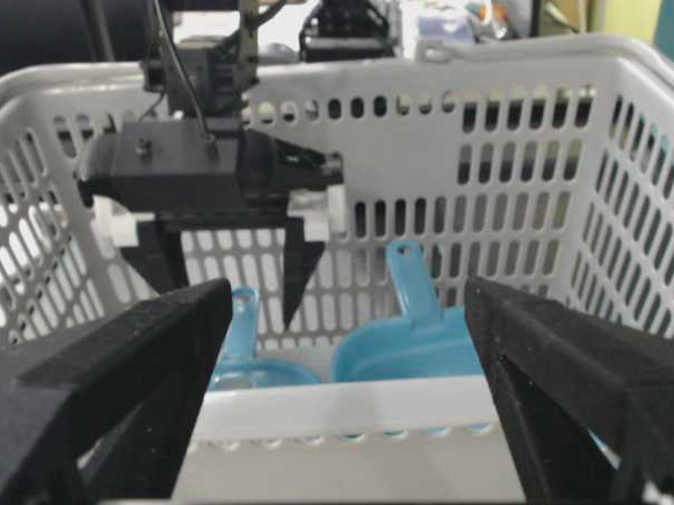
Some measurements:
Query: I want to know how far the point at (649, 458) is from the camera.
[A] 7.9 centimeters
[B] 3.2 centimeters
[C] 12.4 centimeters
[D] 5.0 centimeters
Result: [A] 7.9 centimeters
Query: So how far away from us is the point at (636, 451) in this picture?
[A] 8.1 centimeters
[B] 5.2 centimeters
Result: [A] 8.1 centimeters
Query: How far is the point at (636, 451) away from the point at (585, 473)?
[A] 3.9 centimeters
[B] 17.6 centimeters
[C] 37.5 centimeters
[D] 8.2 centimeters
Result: [A] 3.9 centimeters
